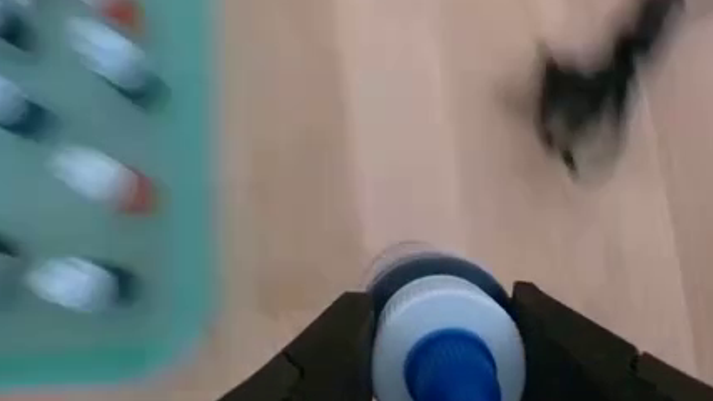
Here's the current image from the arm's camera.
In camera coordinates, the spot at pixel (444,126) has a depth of 23.1 cm.
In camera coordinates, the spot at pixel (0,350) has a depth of 22.7 cm.
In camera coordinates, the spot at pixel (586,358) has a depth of 7.0 cm.
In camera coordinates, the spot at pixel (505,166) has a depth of 22.8 cm.
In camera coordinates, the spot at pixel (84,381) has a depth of 22.3 cm.
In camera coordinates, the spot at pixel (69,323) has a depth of 22.7 cm.
